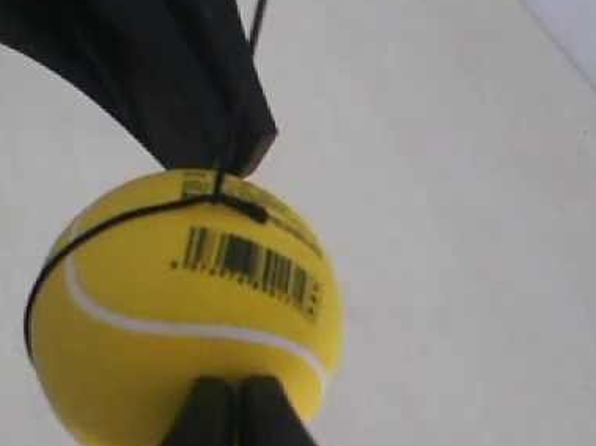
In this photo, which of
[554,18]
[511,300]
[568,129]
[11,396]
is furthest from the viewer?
[554,18]

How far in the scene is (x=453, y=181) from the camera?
545 mm

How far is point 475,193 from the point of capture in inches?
21.33

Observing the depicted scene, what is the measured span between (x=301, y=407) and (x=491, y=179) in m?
0.459

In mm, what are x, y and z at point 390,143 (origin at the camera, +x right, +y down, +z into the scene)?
(65, -56, 555)

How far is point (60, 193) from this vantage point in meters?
0.448

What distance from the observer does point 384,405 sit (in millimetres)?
410

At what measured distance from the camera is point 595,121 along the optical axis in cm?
63.4

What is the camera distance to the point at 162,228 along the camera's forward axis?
118 millimetres

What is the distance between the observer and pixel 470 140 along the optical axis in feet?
1.900

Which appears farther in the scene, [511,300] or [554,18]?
[554,18]

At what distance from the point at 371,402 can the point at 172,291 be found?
31.2cm

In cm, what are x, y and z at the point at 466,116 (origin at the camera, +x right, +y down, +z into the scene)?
(12.7, -8.0, 59.9)

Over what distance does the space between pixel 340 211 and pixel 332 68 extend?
0.492ft

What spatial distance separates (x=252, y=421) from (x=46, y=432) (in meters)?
0.286

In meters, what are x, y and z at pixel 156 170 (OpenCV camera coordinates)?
(-0.089, -0.033, 0.480)

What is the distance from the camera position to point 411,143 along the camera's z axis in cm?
56.1

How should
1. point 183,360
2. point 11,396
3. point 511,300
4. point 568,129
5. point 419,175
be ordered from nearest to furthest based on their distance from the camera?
point 183,360
point 11,396
point 511,300
point 419,175
point 568,129

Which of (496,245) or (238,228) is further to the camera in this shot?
(496,245)

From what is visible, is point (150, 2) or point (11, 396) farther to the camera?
point (11, 396)

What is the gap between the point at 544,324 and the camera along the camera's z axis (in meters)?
0.477

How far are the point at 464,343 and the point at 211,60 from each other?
348 millimetres

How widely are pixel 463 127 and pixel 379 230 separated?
140 millimetres
